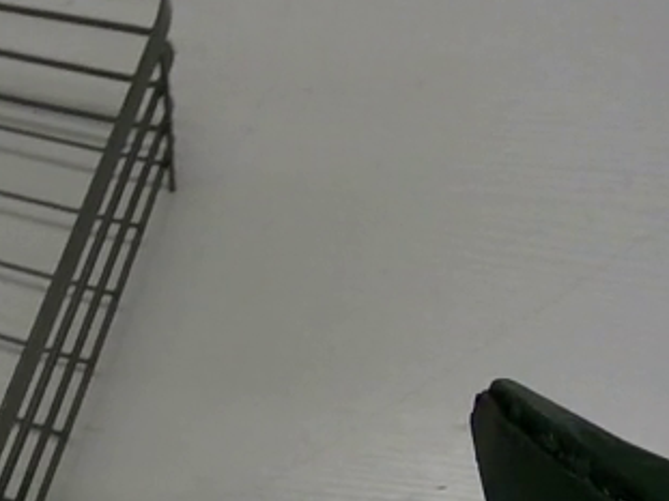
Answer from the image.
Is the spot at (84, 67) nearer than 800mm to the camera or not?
Yes
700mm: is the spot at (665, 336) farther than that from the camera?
No
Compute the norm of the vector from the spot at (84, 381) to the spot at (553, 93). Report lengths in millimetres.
231mm
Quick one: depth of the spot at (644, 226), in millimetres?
349mm
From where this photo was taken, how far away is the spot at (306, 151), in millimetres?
370mm
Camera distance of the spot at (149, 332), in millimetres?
345mm
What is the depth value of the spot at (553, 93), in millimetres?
372mm
